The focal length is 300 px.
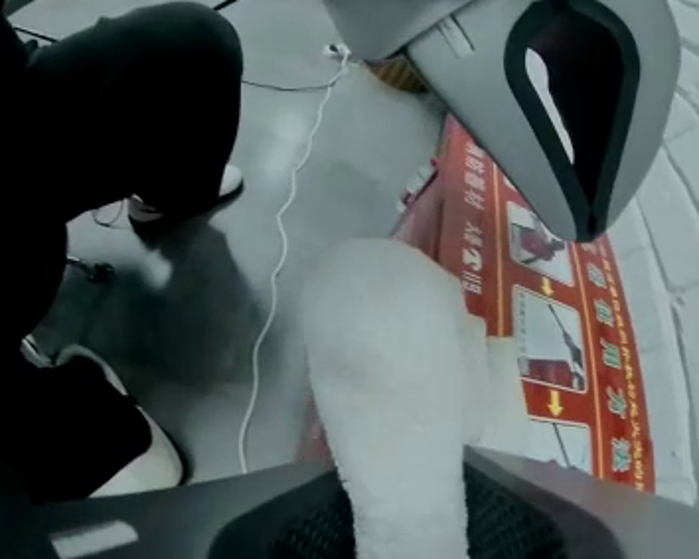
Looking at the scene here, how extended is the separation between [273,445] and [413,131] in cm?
120.8

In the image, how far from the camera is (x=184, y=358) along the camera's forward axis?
2.126 feet

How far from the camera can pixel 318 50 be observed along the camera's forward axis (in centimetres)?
125.9

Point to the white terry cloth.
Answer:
(389, 382)

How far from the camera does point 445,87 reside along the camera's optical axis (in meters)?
0.087

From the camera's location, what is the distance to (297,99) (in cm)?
109.0

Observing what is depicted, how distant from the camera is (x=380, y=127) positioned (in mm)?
1137

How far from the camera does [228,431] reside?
59.7 cm

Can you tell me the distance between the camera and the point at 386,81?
51.49 inches

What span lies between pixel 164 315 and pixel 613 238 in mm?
861

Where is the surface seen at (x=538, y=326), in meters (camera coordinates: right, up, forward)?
(0.111, -0.028, 0.152)

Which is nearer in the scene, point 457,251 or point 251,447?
point 457,251

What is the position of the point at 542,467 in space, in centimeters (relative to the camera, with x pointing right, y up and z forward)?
(5.5, -5.6, 6.6)

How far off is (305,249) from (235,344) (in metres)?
0.298

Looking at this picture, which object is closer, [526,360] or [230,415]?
[526,360]

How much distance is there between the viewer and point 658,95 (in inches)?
2.38

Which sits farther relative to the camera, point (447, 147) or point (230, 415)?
point (230, 415)

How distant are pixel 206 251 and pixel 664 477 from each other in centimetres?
91.5
